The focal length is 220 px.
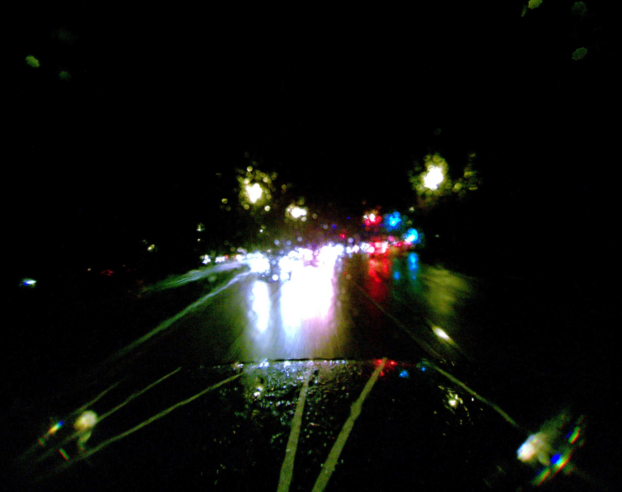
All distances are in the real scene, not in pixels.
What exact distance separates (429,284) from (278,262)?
6858mm

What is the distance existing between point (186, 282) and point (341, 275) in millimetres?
7512

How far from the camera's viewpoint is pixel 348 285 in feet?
28.9

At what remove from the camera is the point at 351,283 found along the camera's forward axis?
9.22 meters

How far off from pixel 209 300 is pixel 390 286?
6459mm

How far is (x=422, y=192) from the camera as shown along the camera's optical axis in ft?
95.9

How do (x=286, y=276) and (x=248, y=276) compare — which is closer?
(x=286, y=276)

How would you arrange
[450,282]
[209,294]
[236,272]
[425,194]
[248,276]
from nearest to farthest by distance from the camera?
[209,294] < [450,282] < [248,276] < [236,272] < [425,194]

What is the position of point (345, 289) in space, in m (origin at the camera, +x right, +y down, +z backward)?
(1.24, 1.53, -8.26)

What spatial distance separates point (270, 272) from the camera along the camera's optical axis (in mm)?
11188

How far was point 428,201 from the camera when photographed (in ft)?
90.5

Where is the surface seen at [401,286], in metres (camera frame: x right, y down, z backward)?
(3.38, 1.43, -8.24)

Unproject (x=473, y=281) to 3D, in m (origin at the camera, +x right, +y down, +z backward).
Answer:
(6.40, 1.30, -8.68)

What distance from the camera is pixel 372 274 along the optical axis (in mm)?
11529

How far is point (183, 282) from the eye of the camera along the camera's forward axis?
6518mm

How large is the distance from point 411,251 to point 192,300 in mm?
33568

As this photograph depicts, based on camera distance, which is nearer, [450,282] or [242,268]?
[450,282]

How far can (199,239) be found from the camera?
50.9 meters

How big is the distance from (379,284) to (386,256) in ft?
53.5

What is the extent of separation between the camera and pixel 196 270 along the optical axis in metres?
19.4

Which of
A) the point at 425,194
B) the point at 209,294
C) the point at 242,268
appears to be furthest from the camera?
the point at 425,194

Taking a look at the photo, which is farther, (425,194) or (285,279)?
(425,194)

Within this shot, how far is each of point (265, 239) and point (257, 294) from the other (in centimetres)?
7196
